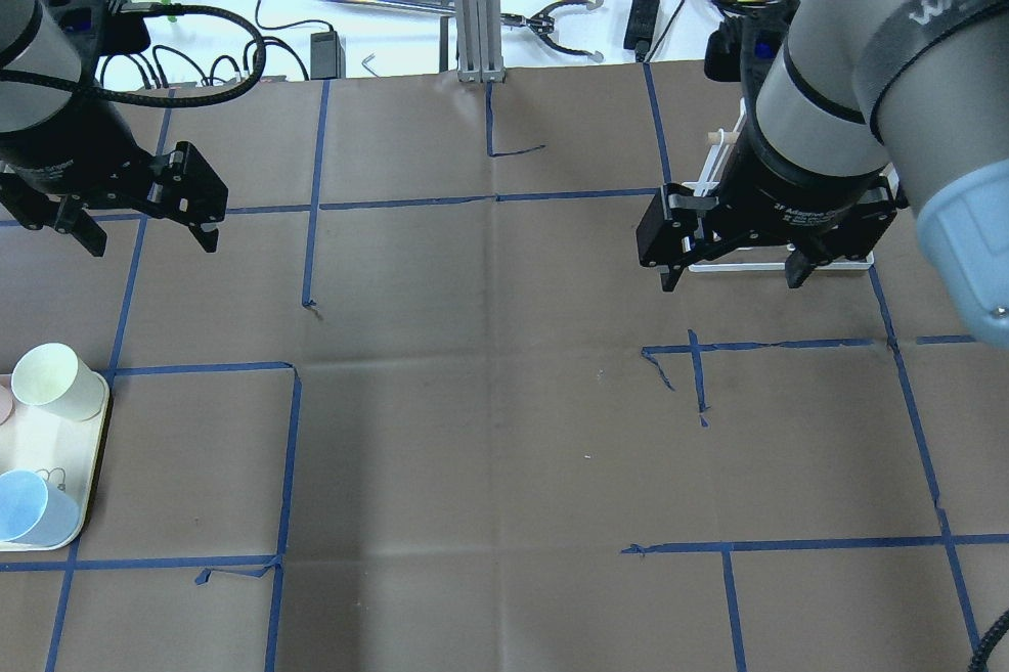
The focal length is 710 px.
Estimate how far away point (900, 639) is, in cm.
73.0
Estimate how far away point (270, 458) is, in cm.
84.2
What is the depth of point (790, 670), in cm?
72.2
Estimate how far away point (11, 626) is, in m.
0.779
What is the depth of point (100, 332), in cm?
93.2
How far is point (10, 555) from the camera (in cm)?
81.0
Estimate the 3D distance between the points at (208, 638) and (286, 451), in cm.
21.6
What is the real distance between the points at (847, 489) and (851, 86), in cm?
60.9
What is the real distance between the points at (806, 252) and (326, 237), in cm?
66.7
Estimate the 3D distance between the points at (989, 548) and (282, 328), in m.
0.845
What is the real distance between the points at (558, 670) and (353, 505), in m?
0.283
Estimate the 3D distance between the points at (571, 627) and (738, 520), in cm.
21.8
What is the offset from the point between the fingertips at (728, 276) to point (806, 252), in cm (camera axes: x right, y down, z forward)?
2.8, -0.7, -6.7
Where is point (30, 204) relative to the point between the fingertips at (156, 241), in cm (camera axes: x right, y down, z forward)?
-7.2, -2.0, -4.6
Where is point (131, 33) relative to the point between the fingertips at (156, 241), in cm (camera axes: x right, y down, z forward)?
3.3, -11.7, -10.8
